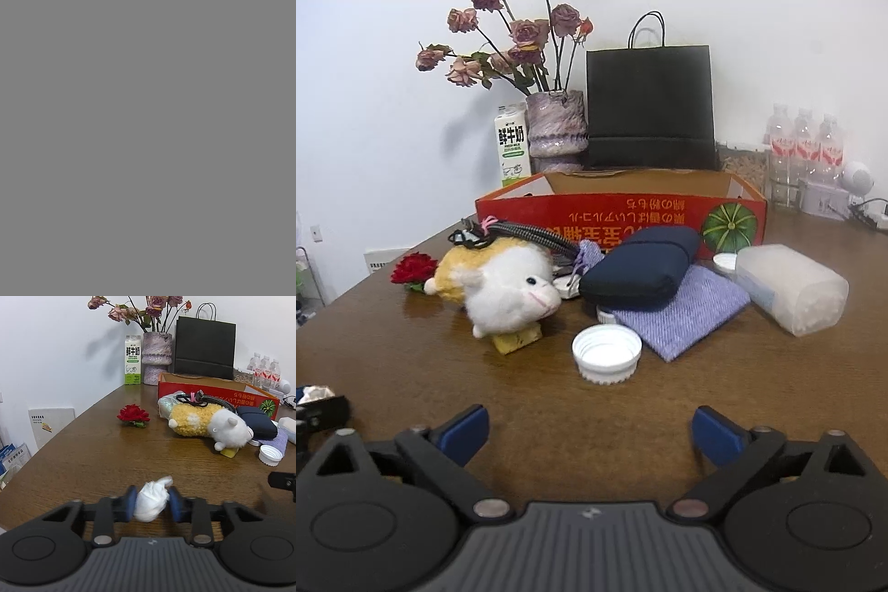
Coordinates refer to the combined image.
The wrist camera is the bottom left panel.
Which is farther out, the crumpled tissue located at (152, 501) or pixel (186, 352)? Pixel (186, 352).
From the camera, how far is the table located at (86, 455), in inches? 9.5 inches or so.
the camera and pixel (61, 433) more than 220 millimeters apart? yes
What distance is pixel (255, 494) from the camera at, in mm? Looks like 169 millimeters.
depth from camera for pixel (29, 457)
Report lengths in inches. 48.4 inches from the camera.
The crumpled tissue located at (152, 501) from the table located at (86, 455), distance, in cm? Estimated: 14.4 centimeters.
